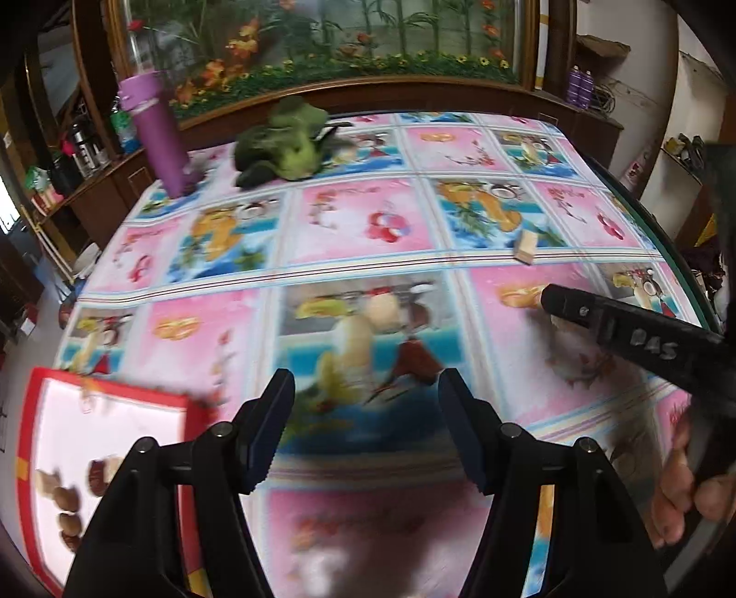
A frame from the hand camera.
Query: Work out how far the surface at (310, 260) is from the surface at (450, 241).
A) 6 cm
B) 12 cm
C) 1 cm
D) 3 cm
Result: B)
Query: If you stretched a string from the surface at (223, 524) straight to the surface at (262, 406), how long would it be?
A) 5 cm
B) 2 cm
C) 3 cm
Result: A)
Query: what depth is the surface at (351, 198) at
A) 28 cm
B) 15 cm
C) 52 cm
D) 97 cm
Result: A)
